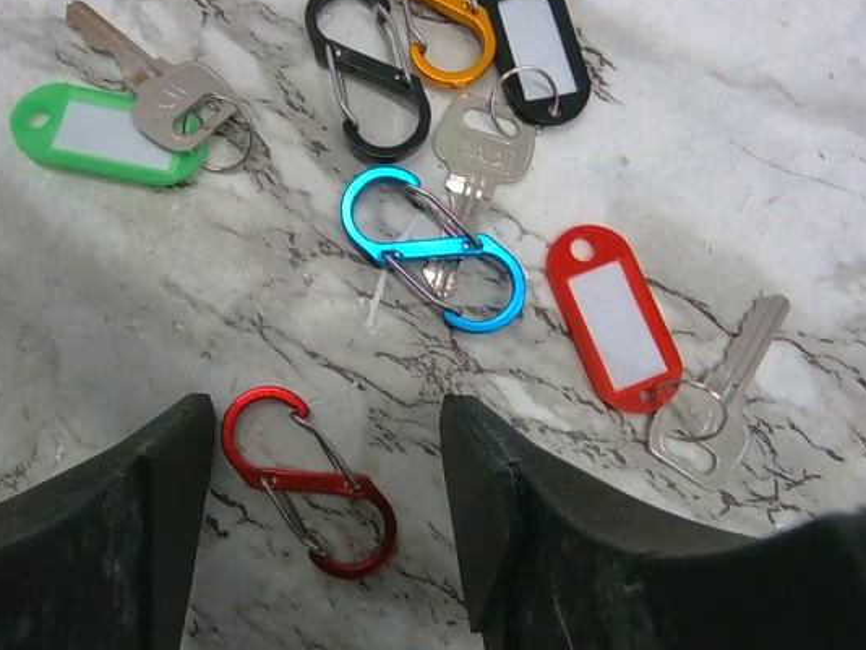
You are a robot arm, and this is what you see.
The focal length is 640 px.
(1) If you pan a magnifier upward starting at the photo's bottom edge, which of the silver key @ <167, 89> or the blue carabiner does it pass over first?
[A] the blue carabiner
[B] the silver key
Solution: [A]
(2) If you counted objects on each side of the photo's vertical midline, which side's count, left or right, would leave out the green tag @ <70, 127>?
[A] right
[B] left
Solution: [A]
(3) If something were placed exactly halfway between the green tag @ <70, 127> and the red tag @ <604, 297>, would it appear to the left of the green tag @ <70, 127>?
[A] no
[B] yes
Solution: [A]
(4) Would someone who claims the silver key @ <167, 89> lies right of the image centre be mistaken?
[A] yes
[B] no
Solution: [A]
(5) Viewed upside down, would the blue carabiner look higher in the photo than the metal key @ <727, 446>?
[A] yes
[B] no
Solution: [B]
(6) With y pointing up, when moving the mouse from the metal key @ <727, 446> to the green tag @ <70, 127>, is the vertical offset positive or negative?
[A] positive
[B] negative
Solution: [A]
